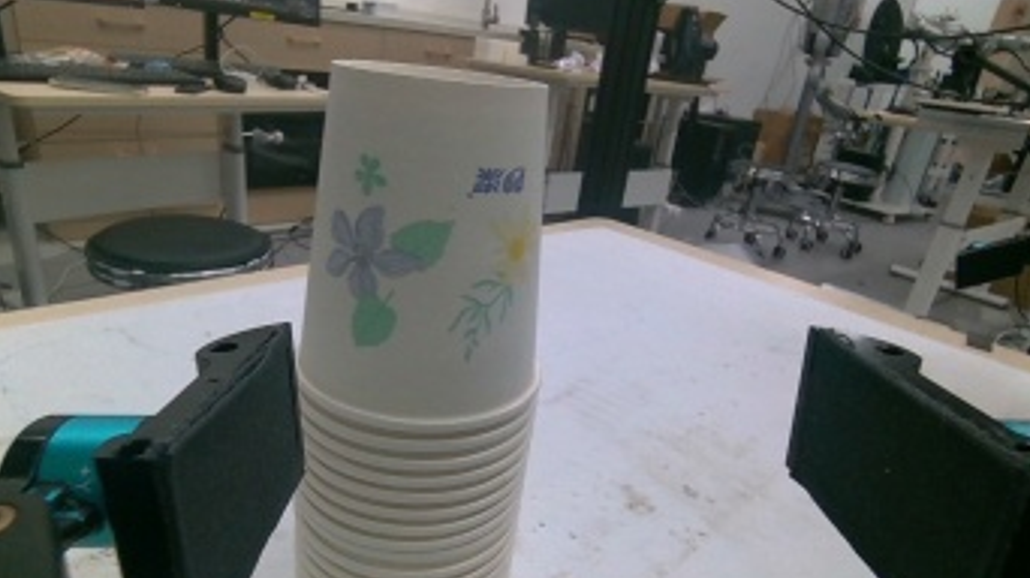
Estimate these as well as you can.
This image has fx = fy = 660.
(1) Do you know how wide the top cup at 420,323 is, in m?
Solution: 0.055 metres
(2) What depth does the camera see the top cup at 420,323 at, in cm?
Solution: 15.4 centimetres
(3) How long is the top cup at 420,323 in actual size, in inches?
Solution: 3.1 inches
